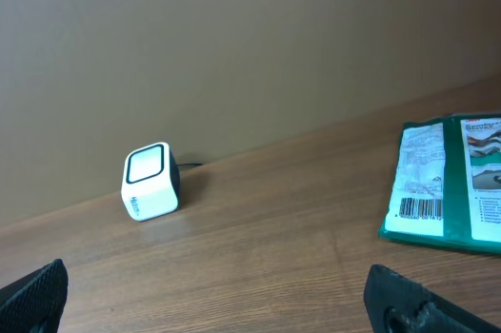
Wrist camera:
Range to the green packet (inches)? 12.3 inches
For alignment with the green packet, would you move the gripper left or right? right
